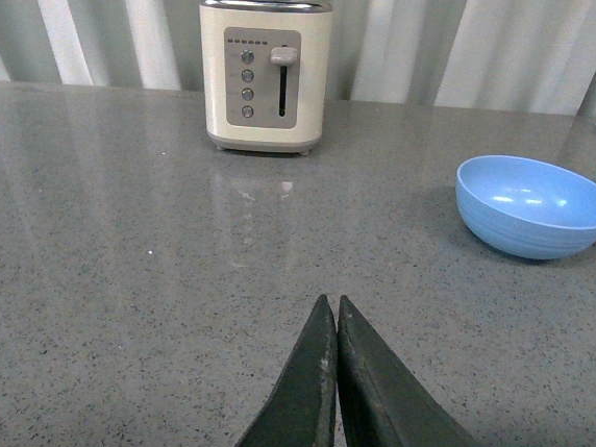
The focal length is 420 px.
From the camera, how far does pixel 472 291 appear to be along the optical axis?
33.2cm

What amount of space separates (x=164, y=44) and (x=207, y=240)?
0.507 m

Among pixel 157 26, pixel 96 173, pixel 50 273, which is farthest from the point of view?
pixel 157 26

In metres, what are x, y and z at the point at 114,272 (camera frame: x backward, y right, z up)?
(-0.328, -0.147, -0.039)

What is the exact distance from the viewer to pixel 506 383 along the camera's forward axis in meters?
0.259

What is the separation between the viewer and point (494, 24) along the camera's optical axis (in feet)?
2.262

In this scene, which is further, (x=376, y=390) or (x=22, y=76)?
(x=22, y=76)

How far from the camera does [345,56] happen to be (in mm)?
751

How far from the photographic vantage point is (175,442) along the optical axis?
21.5cm

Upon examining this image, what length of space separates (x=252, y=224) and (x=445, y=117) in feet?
1.607

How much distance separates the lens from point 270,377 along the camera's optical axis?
252 mm

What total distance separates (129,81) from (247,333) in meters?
0.678

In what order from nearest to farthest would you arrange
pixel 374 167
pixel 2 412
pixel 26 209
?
1. pixel 2 412
2. pixel 26 209
3. pixel 374 167

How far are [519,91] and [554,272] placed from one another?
20.72 inches

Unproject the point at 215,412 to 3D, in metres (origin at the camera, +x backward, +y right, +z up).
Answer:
(-0.230, -0.046, -0.105)

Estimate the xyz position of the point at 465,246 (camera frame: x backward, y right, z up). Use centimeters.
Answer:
(-38.6, 15.4, -2.1)

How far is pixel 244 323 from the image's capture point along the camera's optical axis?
0.289 metres

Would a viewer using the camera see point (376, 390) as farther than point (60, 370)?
No

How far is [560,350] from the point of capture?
285mm

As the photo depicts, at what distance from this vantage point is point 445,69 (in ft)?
2.419

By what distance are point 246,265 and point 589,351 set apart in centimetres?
25.4

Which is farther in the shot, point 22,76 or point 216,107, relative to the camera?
point 22,76

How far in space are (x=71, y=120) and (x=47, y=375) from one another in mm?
495
